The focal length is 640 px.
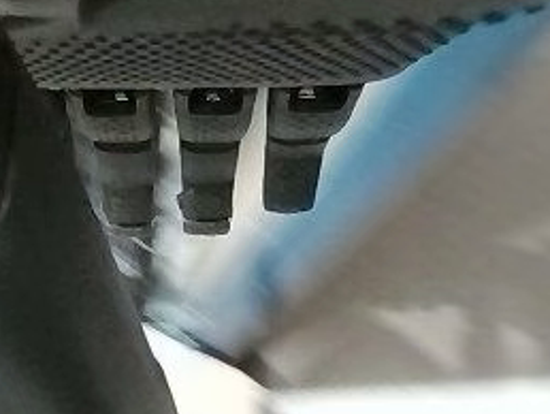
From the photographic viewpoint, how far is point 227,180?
0.17 metres

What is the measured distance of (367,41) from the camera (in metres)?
0.08

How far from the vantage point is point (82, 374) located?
5.9 cm

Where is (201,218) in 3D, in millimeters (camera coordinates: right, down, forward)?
(-20, 3, 180)

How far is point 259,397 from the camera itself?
2.563ft

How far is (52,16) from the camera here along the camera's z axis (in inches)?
2.45

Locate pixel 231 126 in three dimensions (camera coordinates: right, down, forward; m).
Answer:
(-0.010, -0.017, 0.143)

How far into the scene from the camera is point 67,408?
58 millimetres

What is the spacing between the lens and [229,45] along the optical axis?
0.245 feet

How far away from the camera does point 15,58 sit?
0.188ft

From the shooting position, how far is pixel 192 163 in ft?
0.51

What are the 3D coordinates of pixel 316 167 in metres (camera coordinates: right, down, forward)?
(0.009, -0.009, 0.165)
